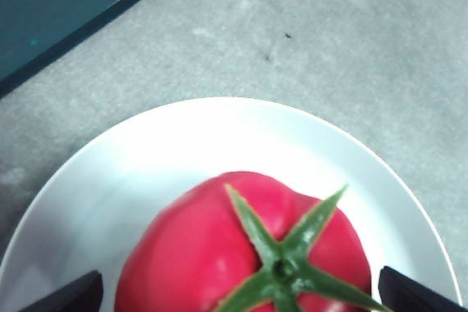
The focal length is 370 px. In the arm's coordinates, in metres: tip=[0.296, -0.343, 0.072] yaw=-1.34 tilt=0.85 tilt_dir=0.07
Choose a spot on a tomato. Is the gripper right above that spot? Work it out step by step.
Tomato: at (234, 286)
Spot straight below the gripper: (245, 278)
Offset right in the image ≈ -0.008 m
Offset up in the image ≈ -0.008 m
Image right, in the arm's axes = (cos(yaw), sin(yaw)) = (cos(-1.34), sin(-1.34)) = (0.229, -0.973)
Image up, in the arm's axes = (-sin(yaw), cos(yaw)) = (0.973, 0.229)
Move = offset right * image right + offset up * image up = -0.008 * (0.229, -0.973) + (-0.008) * (0.973, 0.229) = (-0.010, 0.006) m
Target = tip + move = (0.296, -0.343) + (-0.010, 0.006) = (0.286, -0.337) m
Distance to move = sqrt((-0.010)^2 + 0.006^2) = 0.012 m
Lined up (within 0.02 m)? 0.012 < 0.02, so yes
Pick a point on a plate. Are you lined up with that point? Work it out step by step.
Plate: at (136, 155)
Spot straight below the gripper: (245, 278)
Offset right in the image ≈ -0.044 m
Offset up in the image ≈ 0.062 m
Image right, in the arm's axes = (cos(yaw), sin(yaw)) = (cos(-1.34), sin(-1.34)) = (0.229, -0.973)
Image up, in the arm's axes = (-sin(yaw), cos(yaw)) = (0.973, 0.229)
Move = offset right * image right + offset up * image up = -0.044 * (0.229, -0.973) + 0.062 * (0.973, 0.229) = (0.050, 0.057) m
Target = tip + move = (0.296, -0.343) + (0.050, 0.057) = (0.346, -0.286) m
Distance to move = sqrt(0.050^2 + 0.057^2) = 0.076 m
Lined up (within 0.02 m)? 0.076 >= 0.02, so no
